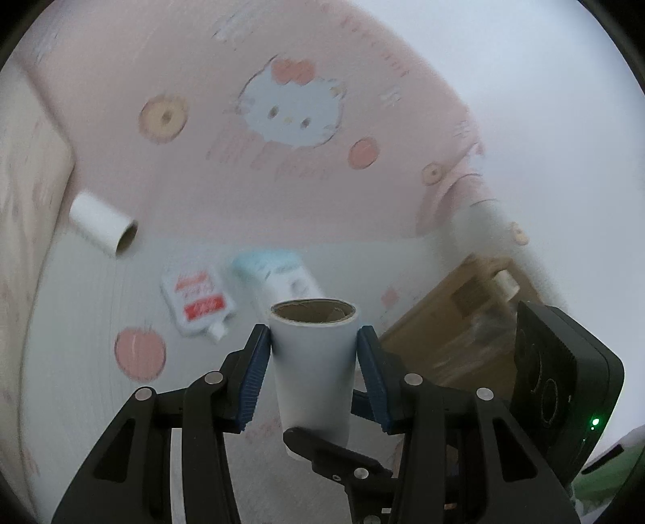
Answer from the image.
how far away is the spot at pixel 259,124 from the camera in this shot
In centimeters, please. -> 32.0
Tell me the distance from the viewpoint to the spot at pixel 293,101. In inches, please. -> 12.7
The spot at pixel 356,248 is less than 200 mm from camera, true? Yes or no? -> No
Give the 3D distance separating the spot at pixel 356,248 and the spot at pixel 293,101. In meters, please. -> 0.294
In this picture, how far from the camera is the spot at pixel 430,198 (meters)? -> 0.559
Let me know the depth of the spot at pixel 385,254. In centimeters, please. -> 51.4
